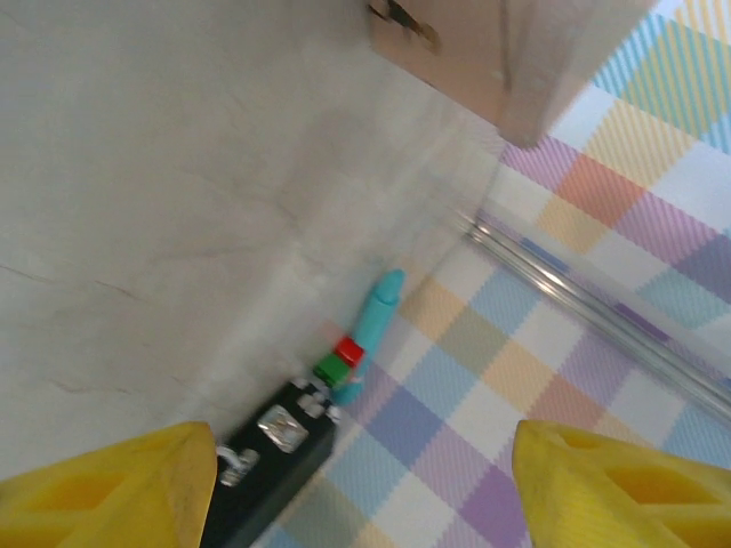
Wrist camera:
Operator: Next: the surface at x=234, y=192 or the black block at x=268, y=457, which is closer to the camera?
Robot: The surface at x=234, y=192
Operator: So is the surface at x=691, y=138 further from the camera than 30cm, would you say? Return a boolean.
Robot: True
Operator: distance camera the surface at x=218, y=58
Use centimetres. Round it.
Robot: ~14cm
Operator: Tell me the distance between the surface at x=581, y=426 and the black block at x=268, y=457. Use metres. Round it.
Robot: ~0.50m
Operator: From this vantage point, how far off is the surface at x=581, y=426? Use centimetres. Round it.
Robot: ~68cm
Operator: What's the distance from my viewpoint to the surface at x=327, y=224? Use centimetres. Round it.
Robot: ~29cm
